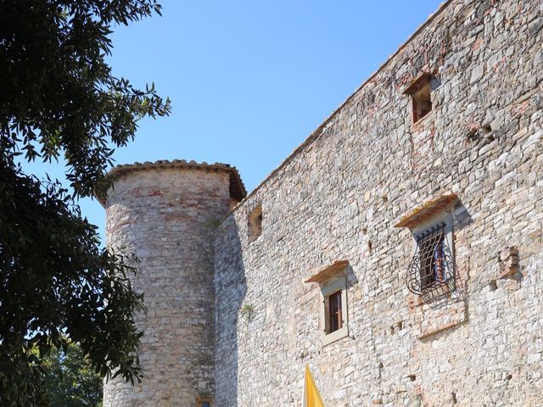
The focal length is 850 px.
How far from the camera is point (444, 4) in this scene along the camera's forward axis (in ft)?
34.9

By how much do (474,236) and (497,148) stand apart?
1.03 meters

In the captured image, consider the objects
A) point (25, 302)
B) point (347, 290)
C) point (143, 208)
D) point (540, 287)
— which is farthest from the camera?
point (143, 208)

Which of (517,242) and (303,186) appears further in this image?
(303,186)

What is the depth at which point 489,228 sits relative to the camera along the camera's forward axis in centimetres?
941

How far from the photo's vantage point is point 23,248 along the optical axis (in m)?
7.05

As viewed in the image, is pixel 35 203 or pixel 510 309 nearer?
pixel 35 203

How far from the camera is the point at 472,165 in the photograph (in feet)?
32.3

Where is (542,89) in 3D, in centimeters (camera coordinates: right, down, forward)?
(283, -119, 884)

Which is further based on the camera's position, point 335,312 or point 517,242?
point 335,312

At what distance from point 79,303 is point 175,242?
10345 mm

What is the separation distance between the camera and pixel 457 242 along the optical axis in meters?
9.96

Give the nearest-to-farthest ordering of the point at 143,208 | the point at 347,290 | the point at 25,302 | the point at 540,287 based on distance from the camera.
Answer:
the point at 25,302, the point at 540,287, the point at 347,290, the point at 143,208

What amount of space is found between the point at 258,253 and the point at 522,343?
305 inches

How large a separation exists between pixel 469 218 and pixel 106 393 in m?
10.6

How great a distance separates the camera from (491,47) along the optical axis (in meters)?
9.73

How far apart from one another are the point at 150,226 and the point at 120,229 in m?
0.82

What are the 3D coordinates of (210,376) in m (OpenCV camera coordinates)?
(-1.23, 3.53, 17.25)

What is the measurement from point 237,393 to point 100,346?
869 cm

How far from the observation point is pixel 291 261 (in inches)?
570

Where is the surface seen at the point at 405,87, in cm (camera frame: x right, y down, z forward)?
(181, -157, 1149)

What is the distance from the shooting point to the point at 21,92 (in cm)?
745

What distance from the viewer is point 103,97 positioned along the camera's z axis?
793cm
